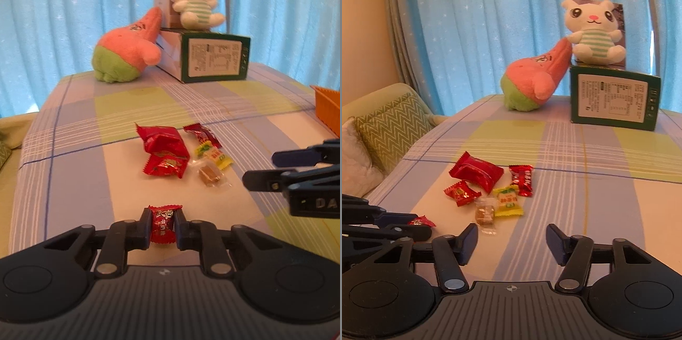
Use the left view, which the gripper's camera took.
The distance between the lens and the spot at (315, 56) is 677mm.
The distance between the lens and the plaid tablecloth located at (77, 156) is 244mm.
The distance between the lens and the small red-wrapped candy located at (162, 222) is 137mm.
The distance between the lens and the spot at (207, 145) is 254mm.
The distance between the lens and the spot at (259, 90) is 434mm.
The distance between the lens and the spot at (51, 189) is 204mm.
